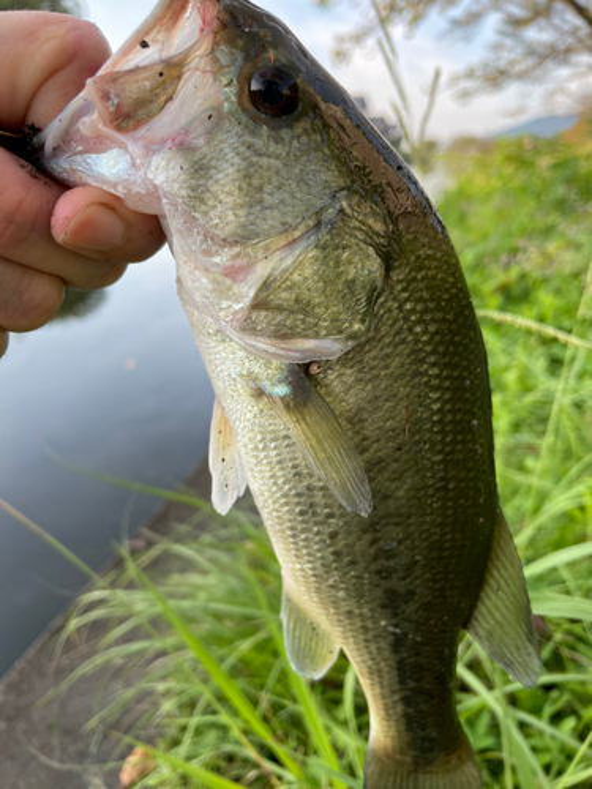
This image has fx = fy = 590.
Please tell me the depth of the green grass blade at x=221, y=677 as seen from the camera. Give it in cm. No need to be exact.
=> 31 cm.
